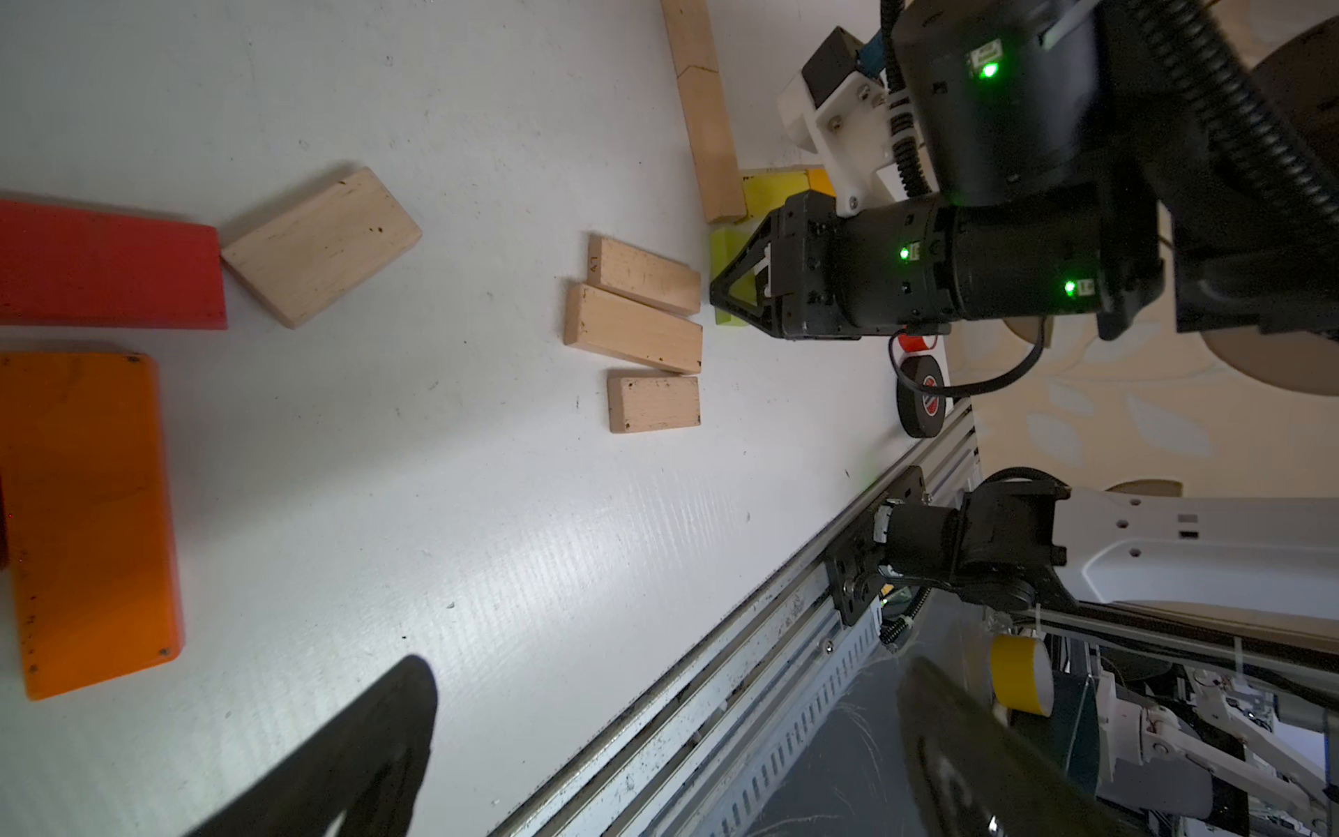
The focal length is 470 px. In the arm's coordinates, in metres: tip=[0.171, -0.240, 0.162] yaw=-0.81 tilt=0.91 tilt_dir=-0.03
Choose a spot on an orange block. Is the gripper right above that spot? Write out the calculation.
Orange block: at (114, 623)
Going straight down, the gripper lands at: (441, 575)
Error right in the picture ~ -0.091 m
Error up in the picture ~ 0.001 m
Picture right, in the arm's axes = (cos(yaw), sin(yaw)) = (cos(-0.81), sin(-0.81)) = (0.689, -0.724)
Picture up, in the arm's axes = (-sin(yaw), cos(yaw)) = (0.724, 0.689)
Move = error right * picture right + error up * picture up = -0.091 * (0.689, -0.724) + 0.001 * (0.724, 0.689) = (-0.062, 0.067) m
Goal = tip + move = (0.171, -0.240) + (-0.062, 0.067) = (0.109, -0.173) m
Length of the move = sqrt((-0.062)**2 + 0.067**2) = 0.091 m
Lined up (within 0.02 m)? 0.091 >= 0.02, so no
